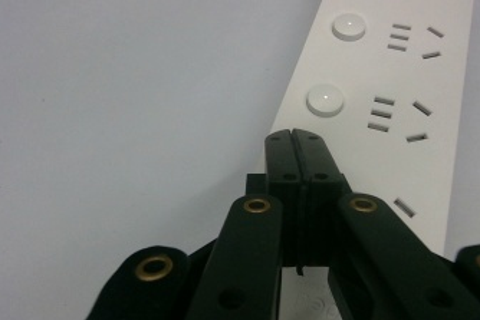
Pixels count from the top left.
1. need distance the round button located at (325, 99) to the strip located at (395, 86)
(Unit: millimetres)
30 mm
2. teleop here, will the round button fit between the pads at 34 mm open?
Yes
